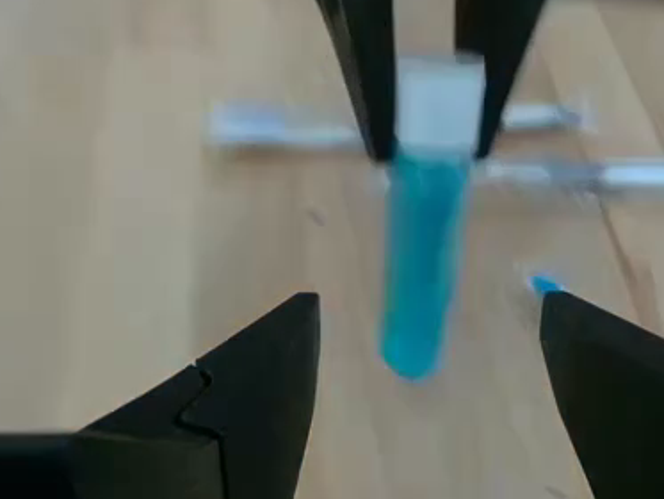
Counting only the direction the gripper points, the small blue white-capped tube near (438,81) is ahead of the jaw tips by 1.7 in.
